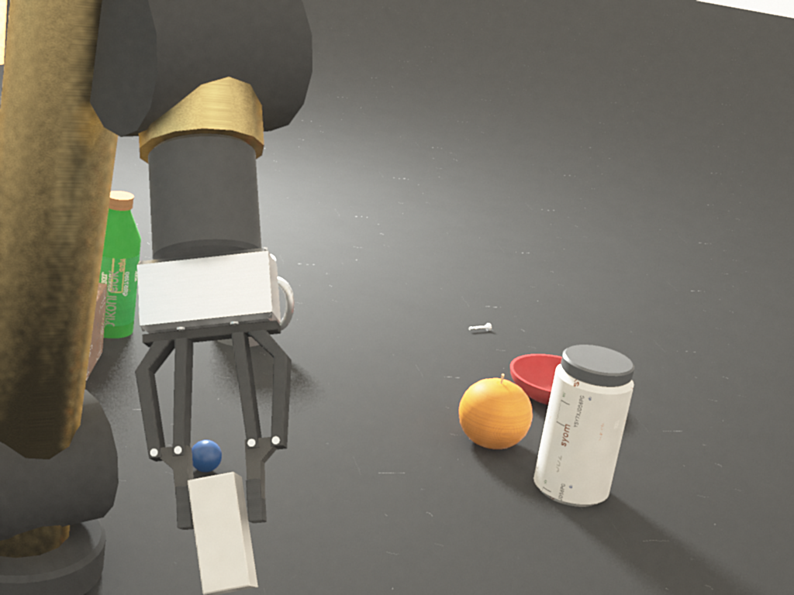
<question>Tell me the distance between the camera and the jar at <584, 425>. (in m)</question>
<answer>1.31 m.</answer>
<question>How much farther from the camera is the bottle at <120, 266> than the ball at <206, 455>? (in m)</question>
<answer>0.25 m.</answer>
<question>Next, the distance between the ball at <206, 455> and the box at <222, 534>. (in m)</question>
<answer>0.47 m.</answer>
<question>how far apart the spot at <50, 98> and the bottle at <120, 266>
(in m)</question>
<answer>0.64 m.</answer>
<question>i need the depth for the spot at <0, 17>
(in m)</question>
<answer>2.69 m.</answer>
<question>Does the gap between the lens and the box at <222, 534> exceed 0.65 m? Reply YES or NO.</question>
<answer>YES.</answer>
